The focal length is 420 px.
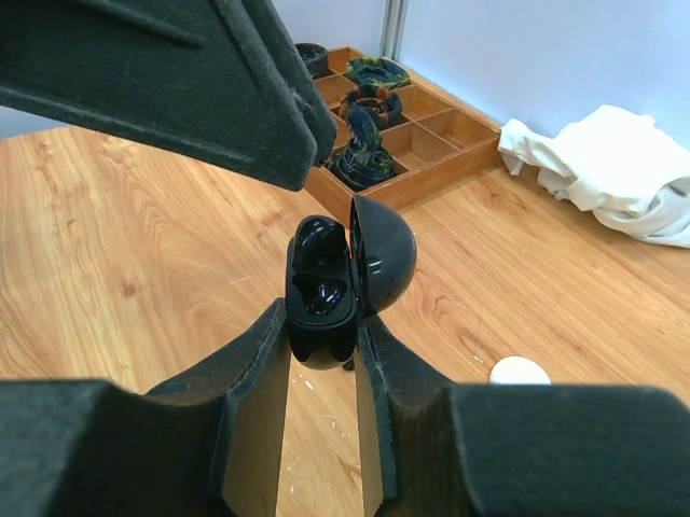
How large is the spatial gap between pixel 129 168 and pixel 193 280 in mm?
217

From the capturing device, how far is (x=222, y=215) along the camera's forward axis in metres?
0.48

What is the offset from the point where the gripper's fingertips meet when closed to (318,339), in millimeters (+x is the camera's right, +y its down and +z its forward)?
(0, 4, -33)

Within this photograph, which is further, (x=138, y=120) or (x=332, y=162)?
(x=332, y=162)

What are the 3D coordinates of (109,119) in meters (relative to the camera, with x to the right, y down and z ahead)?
(-0.051, -0.030, 0.092)

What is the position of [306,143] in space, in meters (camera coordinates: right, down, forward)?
(-0.008, -0.026, 0.098)

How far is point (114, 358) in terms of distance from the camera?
1.149 feet

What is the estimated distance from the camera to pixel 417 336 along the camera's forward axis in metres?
0.39

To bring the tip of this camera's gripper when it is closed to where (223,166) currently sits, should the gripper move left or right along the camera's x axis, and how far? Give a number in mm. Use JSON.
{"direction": "left", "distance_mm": 22}

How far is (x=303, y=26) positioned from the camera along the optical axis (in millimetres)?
734

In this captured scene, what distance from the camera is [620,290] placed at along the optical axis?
0.45 m

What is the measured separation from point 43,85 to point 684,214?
1.917 feet

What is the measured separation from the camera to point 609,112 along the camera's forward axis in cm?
49.0

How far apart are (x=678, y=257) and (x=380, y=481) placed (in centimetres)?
57.5

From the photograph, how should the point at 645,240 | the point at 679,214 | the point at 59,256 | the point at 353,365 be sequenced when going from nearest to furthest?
the point at 353,365 < the point at 59,256 < the point at 679,214 < the point at 645,240

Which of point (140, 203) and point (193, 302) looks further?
point (140, 203)

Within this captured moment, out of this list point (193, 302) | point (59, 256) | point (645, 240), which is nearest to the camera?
point (193, 302)

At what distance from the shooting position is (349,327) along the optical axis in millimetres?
117

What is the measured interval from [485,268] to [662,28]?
0.36m

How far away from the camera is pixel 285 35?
10.9 centimetres

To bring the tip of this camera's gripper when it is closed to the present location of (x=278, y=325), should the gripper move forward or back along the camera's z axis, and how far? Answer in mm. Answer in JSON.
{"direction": "back", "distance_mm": 32}

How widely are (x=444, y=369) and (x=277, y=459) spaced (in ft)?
0.92

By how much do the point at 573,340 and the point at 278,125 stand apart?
0.40 m

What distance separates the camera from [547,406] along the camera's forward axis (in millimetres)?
33

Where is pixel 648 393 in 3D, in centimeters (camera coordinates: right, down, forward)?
(2.5, 1.1, 3.4)

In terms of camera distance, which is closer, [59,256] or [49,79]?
[49,79]

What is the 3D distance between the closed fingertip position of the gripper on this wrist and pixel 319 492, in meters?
0.20
